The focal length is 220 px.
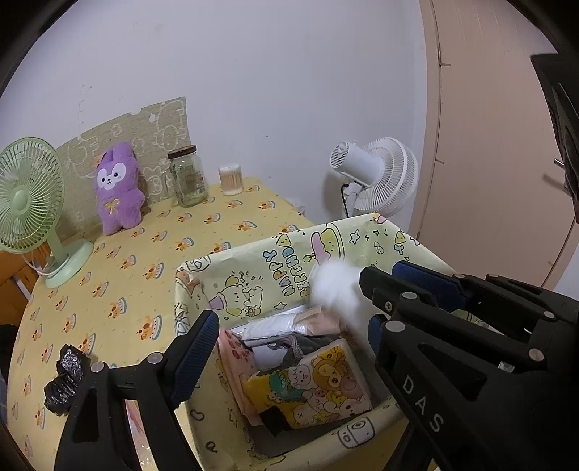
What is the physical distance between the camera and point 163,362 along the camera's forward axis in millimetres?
67

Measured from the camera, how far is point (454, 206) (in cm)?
84.8

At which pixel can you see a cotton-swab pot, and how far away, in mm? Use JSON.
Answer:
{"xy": [230, 180], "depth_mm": 504}

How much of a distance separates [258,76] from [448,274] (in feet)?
2.145

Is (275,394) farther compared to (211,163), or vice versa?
(211,163)

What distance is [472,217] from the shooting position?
0.769m

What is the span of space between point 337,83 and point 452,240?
897 mm

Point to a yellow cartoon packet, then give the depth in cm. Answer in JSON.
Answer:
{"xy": [311, 387], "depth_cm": 11.6}

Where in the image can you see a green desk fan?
[29,203]

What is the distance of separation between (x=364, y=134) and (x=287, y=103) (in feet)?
1.128

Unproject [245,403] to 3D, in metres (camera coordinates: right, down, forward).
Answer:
(-0.032, 0.102, 0.124)

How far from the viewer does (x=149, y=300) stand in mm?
256

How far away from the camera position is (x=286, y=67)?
49.1 cm

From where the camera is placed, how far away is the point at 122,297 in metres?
0.258

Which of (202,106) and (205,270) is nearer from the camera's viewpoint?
(205,270)

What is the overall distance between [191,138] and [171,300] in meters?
0.461

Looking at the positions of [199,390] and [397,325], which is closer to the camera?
[397,325]

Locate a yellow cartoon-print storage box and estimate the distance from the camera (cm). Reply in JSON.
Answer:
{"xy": [253, 268], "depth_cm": 17.8}

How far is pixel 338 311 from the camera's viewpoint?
161mm

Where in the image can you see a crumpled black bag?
[67,376]

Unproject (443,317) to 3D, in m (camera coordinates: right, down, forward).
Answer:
(0.054, 0.023, 0.064)

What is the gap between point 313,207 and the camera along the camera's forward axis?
32.56 inches

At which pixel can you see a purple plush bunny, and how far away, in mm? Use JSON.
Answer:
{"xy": [118, 186], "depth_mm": 383}
